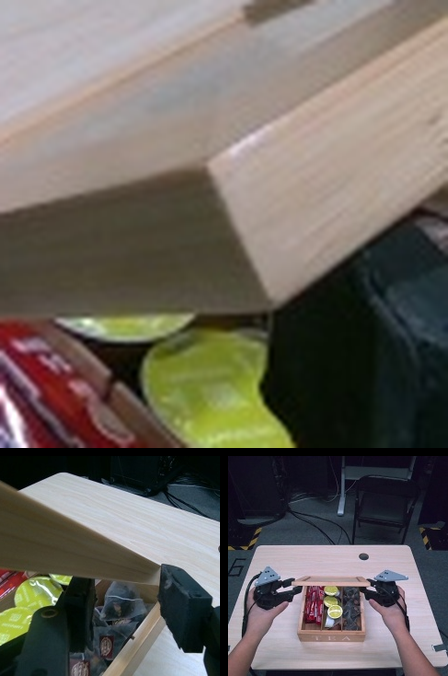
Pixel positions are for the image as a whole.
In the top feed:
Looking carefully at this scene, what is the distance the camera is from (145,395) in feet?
0.863

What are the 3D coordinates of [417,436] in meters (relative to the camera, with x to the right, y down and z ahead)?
(0.014, 0.015, 0.077)

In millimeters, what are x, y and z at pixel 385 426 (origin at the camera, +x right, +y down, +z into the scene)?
(12, 15, 81)

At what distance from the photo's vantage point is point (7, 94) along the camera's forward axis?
0.447 m

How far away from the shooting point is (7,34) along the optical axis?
47.7cm

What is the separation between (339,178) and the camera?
82 millimetres

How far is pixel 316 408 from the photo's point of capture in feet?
0.303

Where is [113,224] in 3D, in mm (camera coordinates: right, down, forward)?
(-10, 0, 85)

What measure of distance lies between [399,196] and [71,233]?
0.028m

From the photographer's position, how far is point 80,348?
267 millimetres

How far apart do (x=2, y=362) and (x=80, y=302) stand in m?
0.166

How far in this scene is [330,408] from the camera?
9.0 centimetres

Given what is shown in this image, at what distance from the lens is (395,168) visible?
0.087m

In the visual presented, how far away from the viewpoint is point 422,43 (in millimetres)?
91
